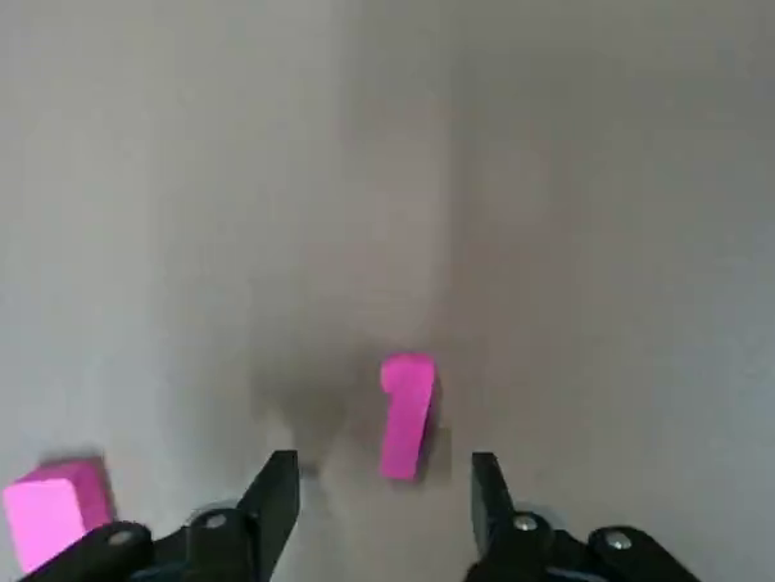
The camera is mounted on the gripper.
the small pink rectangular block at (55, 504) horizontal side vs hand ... Left
